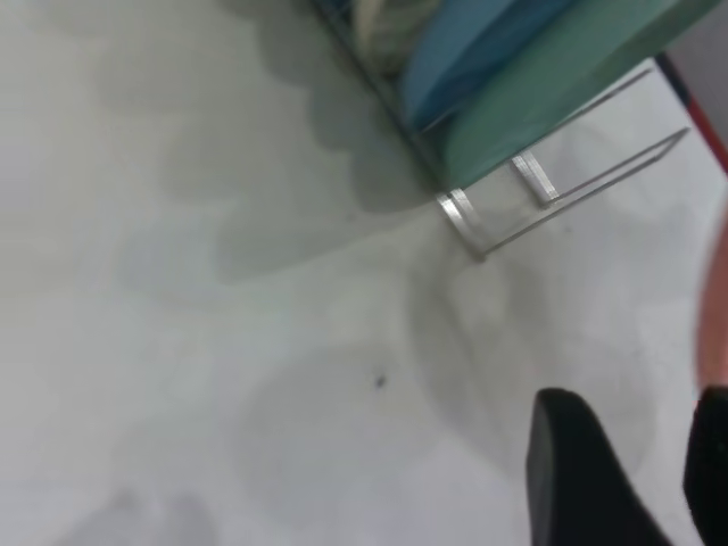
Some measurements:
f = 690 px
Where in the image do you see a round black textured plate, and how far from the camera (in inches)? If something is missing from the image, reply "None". None
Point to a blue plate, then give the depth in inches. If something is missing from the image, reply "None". <477, 44>, 10.1 inches
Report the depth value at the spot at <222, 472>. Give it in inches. Estimated at 9.5 inches.
